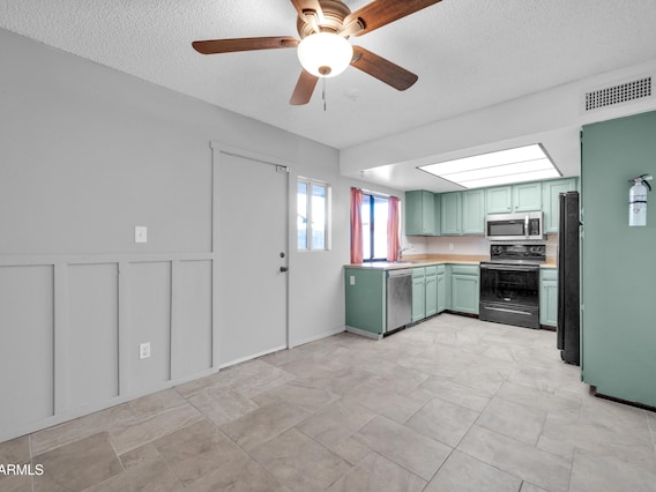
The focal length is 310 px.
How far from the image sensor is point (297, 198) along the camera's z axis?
378cm

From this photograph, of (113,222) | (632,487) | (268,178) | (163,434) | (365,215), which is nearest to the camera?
(632,487)

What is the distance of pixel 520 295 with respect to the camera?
4.45 m

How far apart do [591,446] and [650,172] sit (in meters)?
1.95

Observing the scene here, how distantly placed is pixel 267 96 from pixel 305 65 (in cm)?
133

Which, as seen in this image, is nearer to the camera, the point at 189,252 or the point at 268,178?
the point at 189,252

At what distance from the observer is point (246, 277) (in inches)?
128

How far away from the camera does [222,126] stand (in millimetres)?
3012

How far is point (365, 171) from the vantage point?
13.5 feet

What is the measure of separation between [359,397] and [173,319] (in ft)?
5.57

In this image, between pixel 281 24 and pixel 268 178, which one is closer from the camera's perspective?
pixel 281 24

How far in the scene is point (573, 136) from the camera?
2742mm

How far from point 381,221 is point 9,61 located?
447 centimetres

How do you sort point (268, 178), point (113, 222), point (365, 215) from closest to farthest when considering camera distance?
point (113, 222) < point (268, 178) < point (365, 215)

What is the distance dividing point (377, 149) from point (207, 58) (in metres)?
2.19

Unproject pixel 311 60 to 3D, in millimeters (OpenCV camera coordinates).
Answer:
(-81, -908, 1521)

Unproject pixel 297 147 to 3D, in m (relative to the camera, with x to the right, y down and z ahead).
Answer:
(-0.36, -1.18, 3.71)

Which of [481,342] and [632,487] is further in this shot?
[481,342]

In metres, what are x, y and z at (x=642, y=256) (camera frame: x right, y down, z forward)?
(2.35, 0.08, 2.29)

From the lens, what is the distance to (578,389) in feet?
8.43

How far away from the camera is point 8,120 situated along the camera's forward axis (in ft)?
6.51

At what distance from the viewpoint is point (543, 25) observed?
73.5 inches

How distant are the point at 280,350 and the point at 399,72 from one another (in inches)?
117
